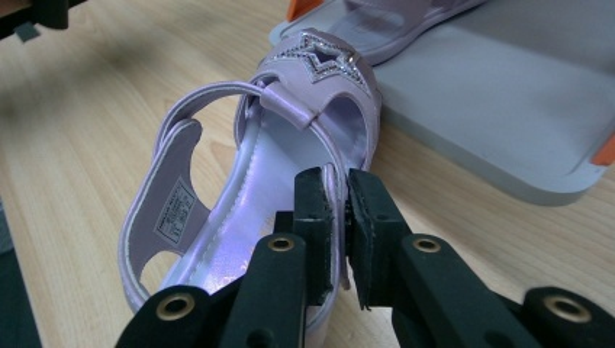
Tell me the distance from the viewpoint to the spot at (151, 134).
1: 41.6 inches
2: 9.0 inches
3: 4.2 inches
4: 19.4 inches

2

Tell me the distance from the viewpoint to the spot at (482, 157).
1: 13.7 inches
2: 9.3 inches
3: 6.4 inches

3

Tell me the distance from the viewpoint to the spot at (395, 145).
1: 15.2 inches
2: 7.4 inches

2

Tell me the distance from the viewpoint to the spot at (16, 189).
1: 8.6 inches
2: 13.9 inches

1

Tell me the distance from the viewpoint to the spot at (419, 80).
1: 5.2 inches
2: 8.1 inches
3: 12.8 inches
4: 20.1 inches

2

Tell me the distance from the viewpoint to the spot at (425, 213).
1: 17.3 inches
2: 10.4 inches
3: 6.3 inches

3

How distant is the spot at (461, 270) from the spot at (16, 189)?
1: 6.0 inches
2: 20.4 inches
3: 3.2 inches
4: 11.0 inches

4

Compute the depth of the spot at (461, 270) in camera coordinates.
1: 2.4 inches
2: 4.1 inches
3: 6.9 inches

1

